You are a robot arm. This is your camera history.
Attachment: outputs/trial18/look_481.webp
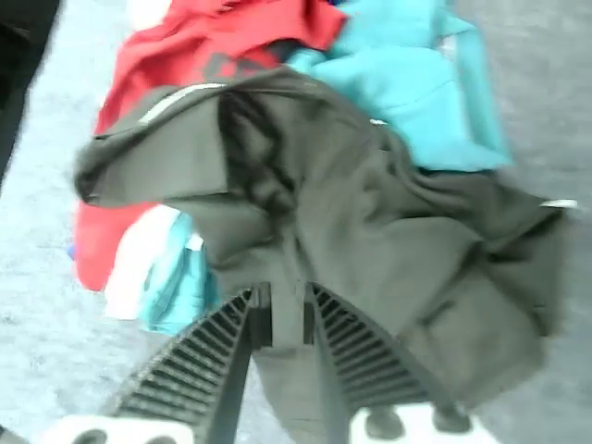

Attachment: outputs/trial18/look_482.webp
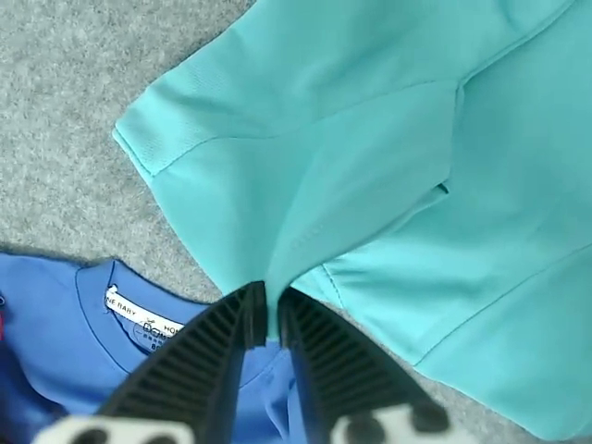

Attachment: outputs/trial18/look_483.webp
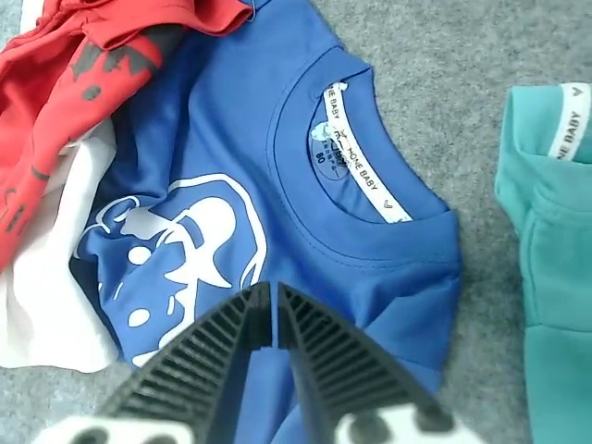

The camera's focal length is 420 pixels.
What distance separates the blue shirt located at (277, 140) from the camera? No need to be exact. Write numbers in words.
two hundred forty millimetres
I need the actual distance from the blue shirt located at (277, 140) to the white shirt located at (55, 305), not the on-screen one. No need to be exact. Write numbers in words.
one hundred forty-nine millimetres
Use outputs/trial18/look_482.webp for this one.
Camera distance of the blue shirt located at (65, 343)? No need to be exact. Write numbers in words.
two hundred sixty-seven millimetres
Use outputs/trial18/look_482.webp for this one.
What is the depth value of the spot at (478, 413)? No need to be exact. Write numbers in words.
two hundred thirty millimetres
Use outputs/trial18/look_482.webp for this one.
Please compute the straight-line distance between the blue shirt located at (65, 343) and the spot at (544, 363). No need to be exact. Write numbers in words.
two hundred seventy-two millimetres
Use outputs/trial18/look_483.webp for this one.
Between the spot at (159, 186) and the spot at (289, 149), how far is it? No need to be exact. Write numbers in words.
seventy-nine millimetres
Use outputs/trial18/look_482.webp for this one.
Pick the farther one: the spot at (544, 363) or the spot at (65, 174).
the spot at (65, 174)
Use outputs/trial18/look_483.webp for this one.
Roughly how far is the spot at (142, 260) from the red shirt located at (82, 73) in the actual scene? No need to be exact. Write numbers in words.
one hundred seven millimetres
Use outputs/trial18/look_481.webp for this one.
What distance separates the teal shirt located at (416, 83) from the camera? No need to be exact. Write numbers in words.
two hundred twenty-eight millimetres
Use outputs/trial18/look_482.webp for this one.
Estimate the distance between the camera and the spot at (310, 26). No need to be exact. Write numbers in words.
one hundred ninety-one millimetres
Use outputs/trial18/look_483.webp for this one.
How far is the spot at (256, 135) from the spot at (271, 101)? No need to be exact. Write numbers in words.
twenty-two millimetres
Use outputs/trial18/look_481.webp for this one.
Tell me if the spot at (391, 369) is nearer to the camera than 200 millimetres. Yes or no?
yes
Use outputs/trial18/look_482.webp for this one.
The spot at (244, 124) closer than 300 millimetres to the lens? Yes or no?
yes
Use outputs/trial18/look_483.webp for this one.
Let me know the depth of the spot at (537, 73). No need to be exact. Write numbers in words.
two hundred nine millimetres
